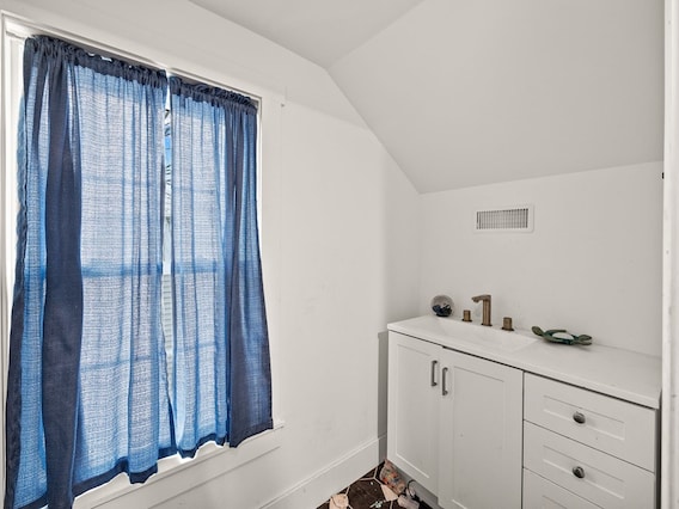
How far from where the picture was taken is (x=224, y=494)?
1.48 metres

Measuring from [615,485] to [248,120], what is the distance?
2109 mm

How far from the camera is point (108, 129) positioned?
1160mm

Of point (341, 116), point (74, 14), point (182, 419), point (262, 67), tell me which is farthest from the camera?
point (341, 116)

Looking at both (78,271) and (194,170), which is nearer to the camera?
(78,271)

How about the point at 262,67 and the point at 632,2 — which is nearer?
the point at 632,2

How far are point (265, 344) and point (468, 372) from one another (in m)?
1.03

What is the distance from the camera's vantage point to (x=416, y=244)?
250 centimetres

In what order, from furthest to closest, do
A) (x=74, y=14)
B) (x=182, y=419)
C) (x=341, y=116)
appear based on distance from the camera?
(x=341, y=116) > (x=182, y=419) > (x=74, y=14)

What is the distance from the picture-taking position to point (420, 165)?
226 centimetres

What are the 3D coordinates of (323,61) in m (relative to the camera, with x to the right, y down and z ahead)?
(-0.10, -1.13, 1.85)

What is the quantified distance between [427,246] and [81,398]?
2.18 m

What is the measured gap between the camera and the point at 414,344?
1904mm

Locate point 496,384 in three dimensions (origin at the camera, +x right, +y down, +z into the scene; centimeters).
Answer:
(74, 61, 152)

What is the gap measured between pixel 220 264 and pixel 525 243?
175 centimetres

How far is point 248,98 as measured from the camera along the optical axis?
60.9 inches

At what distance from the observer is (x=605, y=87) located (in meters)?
1.41

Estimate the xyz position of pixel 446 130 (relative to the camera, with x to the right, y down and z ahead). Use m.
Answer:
(0.64, -0.74, 1.92)

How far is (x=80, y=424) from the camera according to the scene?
1.11 m

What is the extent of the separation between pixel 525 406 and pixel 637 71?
1.46 metres

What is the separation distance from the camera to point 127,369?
3.94 ft

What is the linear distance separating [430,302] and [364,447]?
110 centimetres

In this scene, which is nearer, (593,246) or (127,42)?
(127,42)
